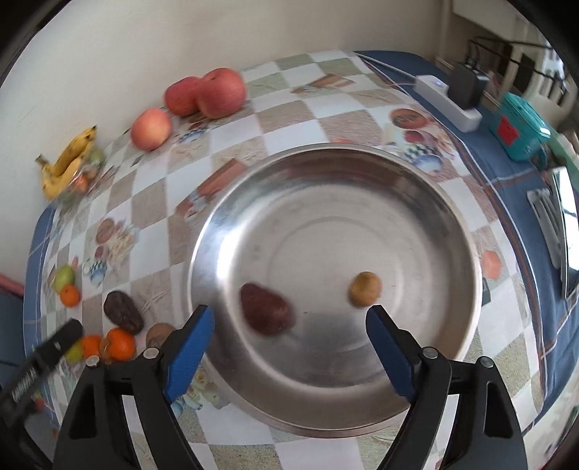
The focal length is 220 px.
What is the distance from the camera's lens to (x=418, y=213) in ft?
0.545

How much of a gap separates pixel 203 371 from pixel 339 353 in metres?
0.115

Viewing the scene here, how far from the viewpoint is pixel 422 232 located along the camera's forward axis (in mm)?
165

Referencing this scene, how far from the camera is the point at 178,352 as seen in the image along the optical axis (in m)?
0.070

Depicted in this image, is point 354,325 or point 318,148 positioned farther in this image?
point 318,148

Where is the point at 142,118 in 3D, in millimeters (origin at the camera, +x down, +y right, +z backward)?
(-195, -217, -236)

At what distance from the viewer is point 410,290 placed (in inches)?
6.17

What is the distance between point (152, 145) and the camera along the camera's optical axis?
26.6cm

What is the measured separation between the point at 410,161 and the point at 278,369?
0.231 m

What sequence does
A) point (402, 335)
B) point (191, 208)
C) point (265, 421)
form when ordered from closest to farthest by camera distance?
point (402, 335), point (265, 421), point (191, 208)

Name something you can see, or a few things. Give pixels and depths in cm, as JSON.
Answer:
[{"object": "small brown fruit", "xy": [364, 289], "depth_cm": 14.4}, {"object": "dark wrinkled fruit", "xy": [266, 309], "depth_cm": 14.8}, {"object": "checked tablecloth", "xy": [297, 112], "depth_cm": 23.5}, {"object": "steel basin", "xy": [416, 203], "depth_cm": 16.5}]

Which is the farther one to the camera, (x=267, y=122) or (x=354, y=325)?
(x=267, y=122)

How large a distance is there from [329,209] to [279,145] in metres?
0.094

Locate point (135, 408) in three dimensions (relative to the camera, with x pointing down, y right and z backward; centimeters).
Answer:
(17.6, -16.8, -15.1)

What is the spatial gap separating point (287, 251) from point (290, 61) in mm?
360

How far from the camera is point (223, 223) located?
0.600 ft

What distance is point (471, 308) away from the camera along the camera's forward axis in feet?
0.379

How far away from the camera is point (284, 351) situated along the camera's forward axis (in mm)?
158
